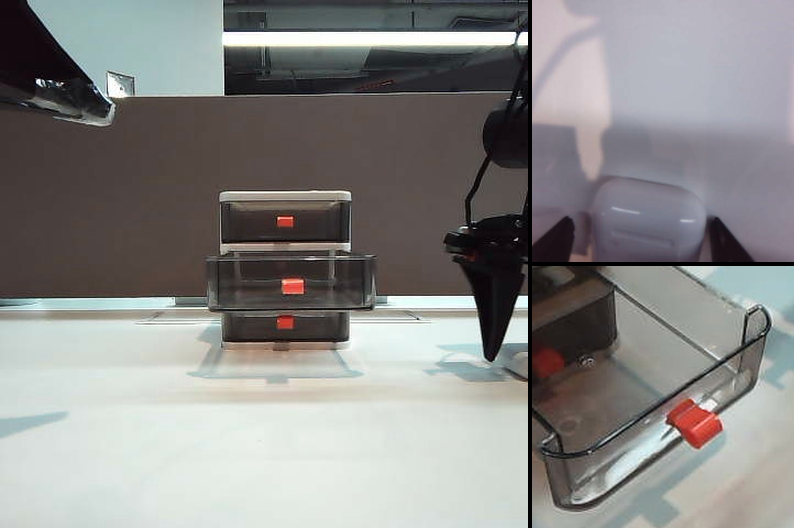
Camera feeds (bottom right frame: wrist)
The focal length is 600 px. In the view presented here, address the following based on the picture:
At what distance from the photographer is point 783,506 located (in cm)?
32.8

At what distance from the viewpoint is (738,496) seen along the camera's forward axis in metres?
0.33

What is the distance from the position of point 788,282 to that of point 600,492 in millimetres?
279

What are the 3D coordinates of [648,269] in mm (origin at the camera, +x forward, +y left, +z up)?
(341, 8, 72)

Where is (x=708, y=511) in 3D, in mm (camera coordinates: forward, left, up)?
(326, -24, -62)

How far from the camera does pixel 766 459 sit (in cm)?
35.1

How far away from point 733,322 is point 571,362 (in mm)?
130

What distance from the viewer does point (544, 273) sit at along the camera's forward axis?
14.05 inches

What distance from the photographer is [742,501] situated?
330 millimetres

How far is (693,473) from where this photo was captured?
343 mm

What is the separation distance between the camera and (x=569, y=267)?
1.177 feet

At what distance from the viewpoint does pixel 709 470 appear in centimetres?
34.5

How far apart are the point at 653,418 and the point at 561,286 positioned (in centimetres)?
14.1

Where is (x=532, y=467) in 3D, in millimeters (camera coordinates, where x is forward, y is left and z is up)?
(348, 73, -40)

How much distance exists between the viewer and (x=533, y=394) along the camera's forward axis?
1.259ft

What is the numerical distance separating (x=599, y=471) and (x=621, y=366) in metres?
0.16

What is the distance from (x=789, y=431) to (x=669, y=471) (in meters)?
0.08
